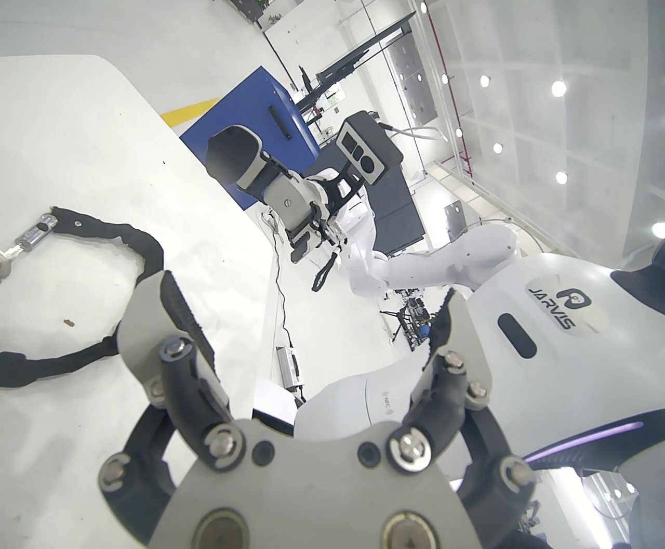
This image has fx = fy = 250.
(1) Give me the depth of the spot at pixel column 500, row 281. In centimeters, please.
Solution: 37.7 cm
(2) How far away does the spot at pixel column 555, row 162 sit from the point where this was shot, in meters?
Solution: 4.171 m
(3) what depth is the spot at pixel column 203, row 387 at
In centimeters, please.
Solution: 6.9 cm
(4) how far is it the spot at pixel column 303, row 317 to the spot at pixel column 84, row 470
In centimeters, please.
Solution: 202.1 cm
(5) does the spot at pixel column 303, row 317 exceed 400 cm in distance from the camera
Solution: nope
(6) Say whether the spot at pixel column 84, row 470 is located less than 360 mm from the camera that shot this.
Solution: yep
